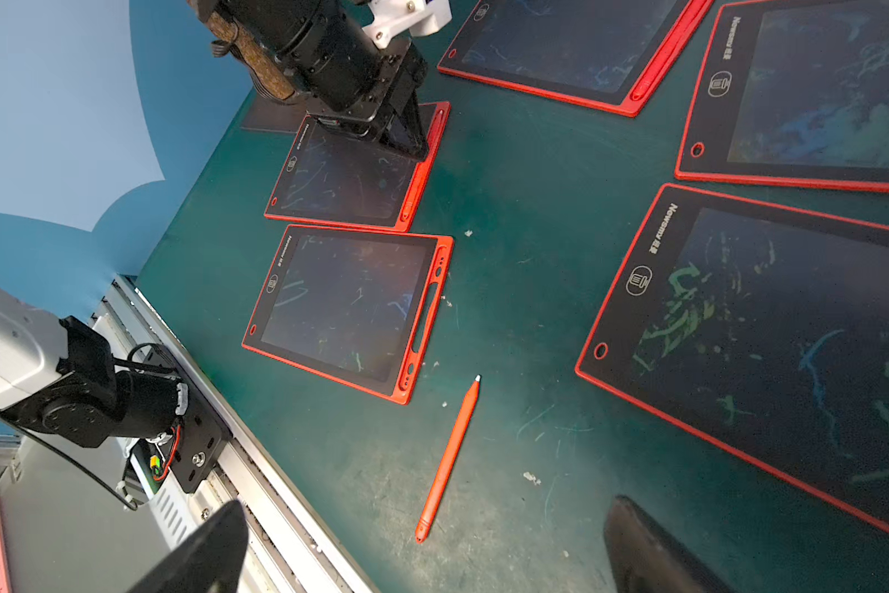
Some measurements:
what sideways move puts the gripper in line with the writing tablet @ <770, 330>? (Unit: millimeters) 207 right
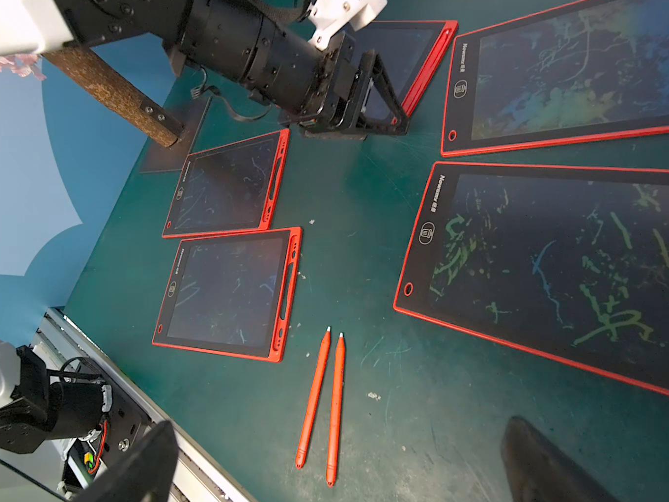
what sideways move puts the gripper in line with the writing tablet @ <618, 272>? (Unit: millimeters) 200 right
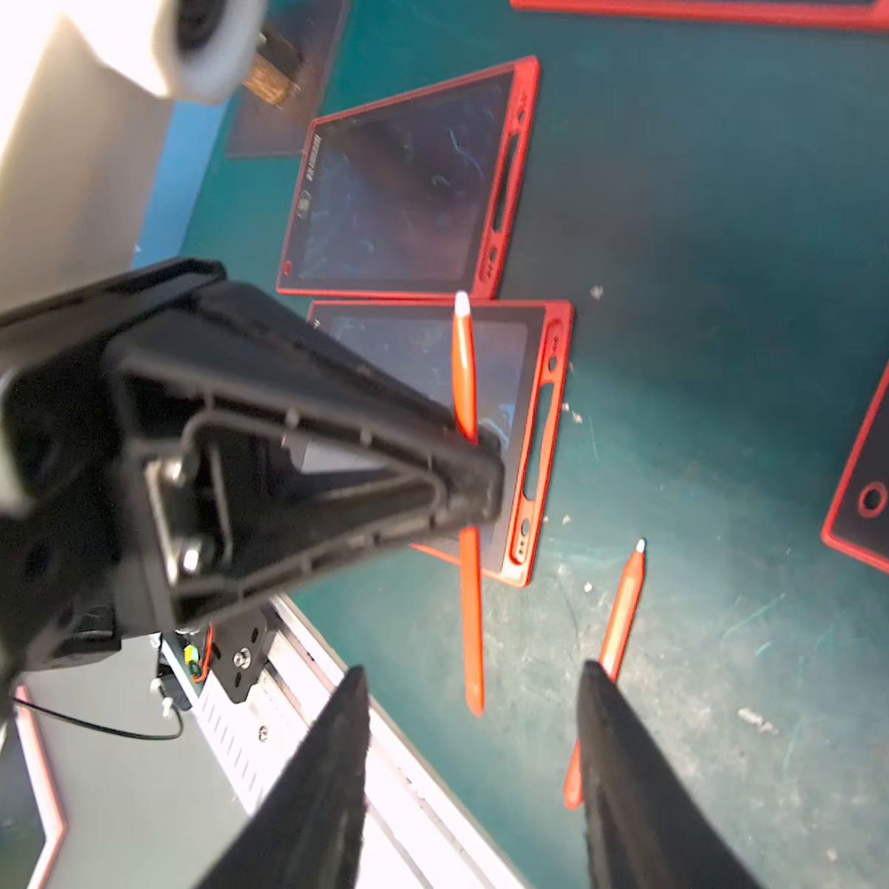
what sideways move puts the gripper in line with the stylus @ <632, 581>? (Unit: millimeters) 78 right
